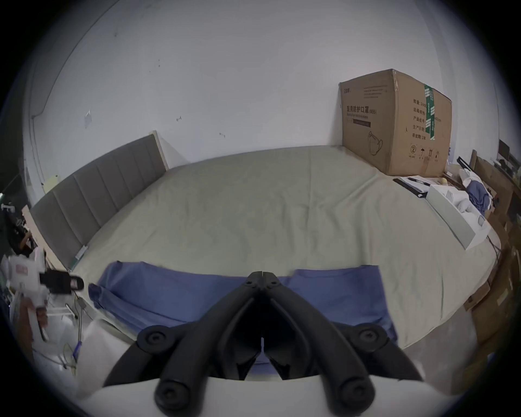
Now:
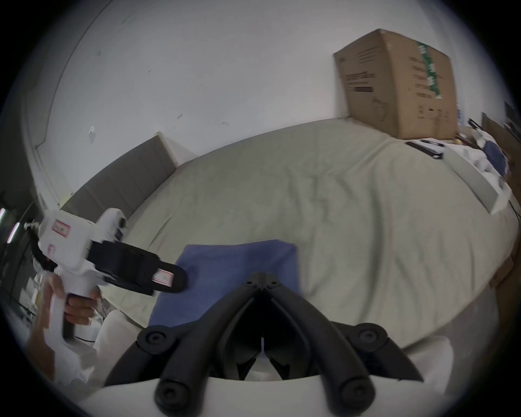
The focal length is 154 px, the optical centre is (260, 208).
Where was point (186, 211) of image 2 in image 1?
[176, 221]
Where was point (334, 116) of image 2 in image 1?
[328, 143]
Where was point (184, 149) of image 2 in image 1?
[177, 153]
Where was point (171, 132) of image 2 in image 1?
[167, 133]
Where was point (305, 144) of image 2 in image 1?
[298, 170]
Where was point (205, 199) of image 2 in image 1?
[196, 213]
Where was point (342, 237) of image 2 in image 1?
[329, 268]
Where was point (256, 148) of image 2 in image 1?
[250, 165]
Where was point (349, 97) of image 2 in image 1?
[346, 127]
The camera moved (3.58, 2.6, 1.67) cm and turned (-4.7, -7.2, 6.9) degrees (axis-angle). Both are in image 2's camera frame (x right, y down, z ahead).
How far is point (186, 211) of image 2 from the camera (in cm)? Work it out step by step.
Match in image 1: (176, 221)
Lens distortion: too large to triangulate
Depth by eye ≈ 48.5 cm
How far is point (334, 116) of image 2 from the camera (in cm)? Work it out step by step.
Match in image 1: (328, 143)
Lens distortion: too large to triangulate
Depth by eye ≈ 92.7 cm
